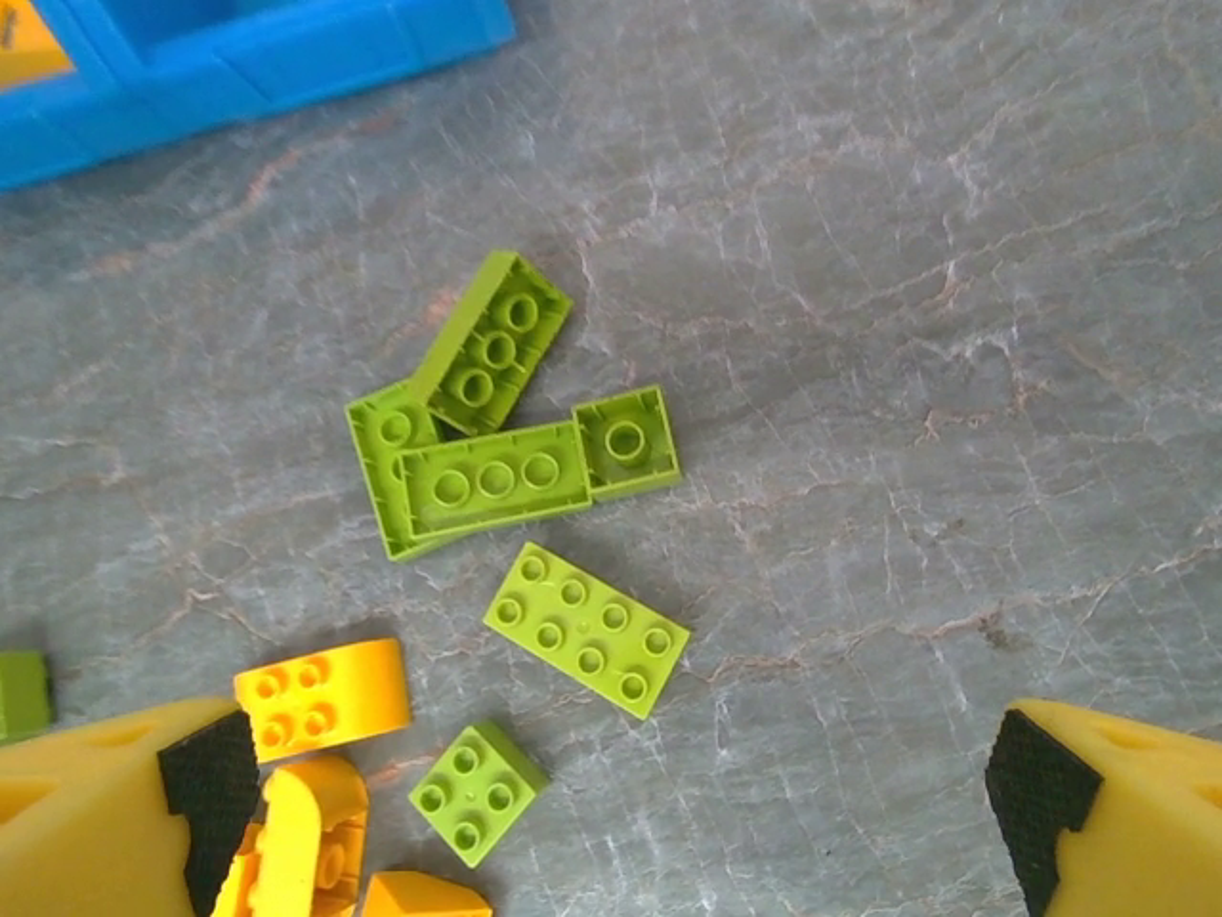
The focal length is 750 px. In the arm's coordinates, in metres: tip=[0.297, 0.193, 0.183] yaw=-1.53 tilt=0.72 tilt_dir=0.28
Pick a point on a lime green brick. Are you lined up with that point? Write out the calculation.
Lime green brick: pixel (613, 644)
Where the gripper would land if it went straight down: (721, 674)
Gap right in the picture ≈ -0.033 m
Gap up in the picture ≈ 0.010 m
Picture right, in the arm's axes = (cos(yaw), sin(yaw)) = (cos(-1.53), sin(-1.53)) = (0.041, -0.999)
Picture up, in the arm's axes = (-sin(yaw), cos(yaw)) = (0.999, 0.041)
Move = gap right · picture right + gap up · picture up = -0.033 · (0.041, -0.999) + 0.010 · (0.999, 0.041) = (0.009, 0.033) m
New position = tip + move = (0.297, 0.193) + (0.009, 0.033) = (0.306, 0.226) m
Distance to move = √(0.009² + 0.033²) = 0.034 m
Lined up (within 0.02 m)? 0.034 ≥ 0.02, so no
